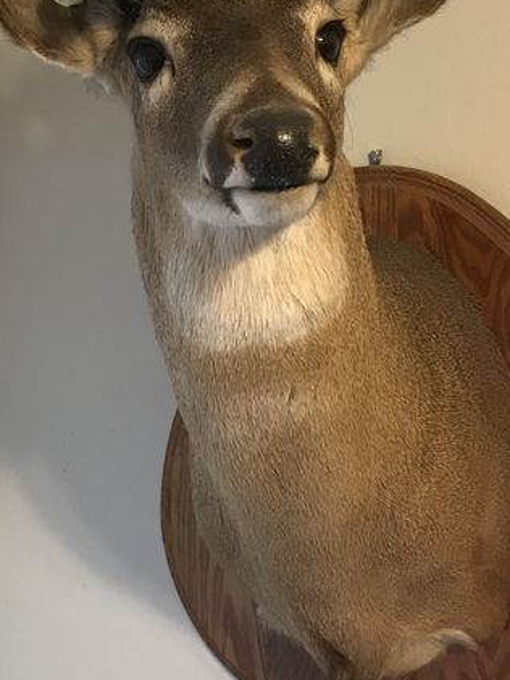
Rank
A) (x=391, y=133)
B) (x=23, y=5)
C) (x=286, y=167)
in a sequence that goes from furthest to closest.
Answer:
(x=391, y=133) → (x=23, y=5) → (x=286, y=167)

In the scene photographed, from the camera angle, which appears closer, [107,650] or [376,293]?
[376,293]

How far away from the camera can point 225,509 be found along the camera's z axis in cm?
112

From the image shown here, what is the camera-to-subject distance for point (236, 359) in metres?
0.97

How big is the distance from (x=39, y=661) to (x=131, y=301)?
496mm

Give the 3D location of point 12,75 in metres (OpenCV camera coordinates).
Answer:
(-0.33, -0.36, 1.50)

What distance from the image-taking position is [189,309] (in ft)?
3.22

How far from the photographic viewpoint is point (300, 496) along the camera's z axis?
1.03 m

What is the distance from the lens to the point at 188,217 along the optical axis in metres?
0.96

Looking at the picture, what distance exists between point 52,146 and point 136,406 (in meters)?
0.36

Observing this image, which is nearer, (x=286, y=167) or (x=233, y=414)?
(x=286, y=167)

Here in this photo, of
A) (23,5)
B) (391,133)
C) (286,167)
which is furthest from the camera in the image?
(391,133)

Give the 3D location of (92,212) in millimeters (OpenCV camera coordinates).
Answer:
(-213, -168, 1473)

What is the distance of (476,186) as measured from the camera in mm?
1299

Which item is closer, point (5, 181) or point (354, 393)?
point (354, 393)

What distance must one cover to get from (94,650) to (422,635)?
492mm

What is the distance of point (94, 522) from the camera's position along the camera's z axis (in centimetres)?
149

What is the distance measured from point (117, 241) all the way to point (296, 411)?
547 mm

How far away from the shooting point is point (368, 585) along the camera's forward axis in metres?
1.11

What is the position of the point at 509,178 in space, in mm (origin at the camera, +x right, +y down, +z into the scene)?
(283, -182, 1291)

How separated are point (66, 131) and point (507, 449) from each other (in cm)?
69

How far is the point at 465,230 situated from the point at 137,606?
0.63 meters

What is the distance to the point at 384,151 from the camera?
1.33m
